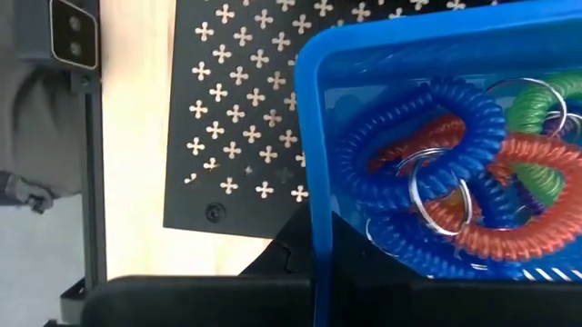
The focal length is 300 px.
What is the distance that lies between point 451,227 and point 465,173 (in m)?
0.027

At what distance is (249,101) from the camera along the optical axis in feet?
0.840

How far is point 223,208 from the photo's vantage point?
26.9 cm

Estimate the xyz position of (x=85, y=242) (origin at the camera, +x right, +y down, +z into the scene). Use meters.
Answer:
(-0.189, 0.072, 0.272)

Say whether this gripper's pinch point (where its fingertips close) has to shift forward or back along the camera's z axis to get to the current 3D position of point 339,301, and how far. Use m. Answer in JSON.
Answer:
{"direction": "back", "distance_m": 0.041}

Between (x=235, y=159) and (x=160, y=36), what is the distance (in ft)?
0.397

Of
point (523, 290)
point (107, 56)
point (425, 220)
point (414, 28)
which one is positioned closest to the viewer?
point (523, 290)

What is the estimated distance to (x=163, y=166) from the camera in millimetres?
263

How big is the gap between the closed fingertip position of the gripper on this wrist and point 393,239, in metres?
0.031

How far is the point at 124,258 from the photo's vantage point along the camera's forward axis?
276 millimetres

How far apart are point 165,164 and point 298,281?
0.832 feet

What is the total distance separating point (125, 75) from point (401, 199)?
25.1 centimetres

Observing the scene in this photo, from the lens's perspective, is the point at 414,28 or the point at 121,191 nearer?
the point at 414,28

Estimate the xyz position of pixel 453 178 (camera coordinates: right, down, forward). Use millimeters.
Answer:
(53, 4, 94)

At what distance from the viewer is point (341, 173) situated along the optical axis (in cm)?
10.8

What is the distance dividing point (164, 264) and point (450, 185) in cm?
26.4

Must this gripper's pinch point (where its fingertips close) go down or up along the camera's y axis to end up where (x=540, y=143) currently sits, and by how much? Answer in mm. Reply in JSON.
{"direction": "up", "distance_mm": 26}

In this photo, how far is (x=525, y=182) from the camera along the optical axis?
114 mm

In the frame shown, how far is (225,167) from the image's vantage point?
0.866 ft

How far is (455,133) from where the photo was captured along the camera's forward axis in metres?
0.104

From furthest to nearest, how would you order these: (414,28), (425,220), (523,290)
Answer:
(425,220) > (414,28) > (523,290)

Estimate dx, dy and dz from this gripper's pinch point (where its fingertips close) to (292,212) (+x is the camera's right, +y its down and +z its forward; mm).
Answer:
(-7, 24, 162)

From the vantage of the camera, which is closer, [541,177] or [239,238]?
[541,177]

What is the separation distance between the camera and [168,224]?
27.1 centimetres

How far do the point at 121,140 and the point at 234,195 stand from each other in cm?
11.1

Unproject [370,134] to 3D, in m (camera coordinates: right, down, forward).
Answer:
(0.031, -0.012, 0.113)

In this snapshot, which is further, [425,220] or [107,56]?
[107,56]
